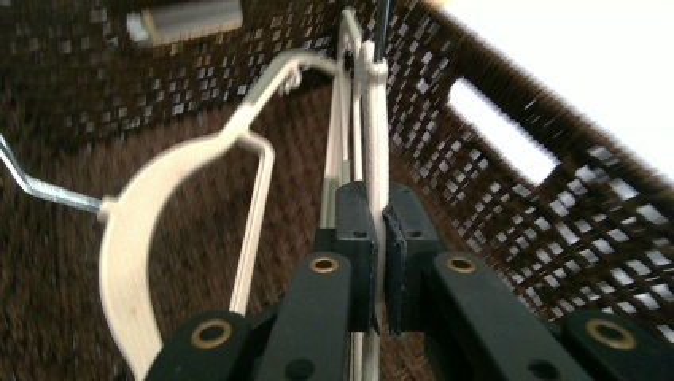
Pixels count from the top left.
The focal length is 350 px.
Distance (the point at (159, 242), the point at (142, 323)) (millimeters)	98
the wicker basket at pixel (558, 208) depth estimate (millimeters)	177
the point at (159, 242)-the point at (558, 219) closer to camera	point at (558, 219)
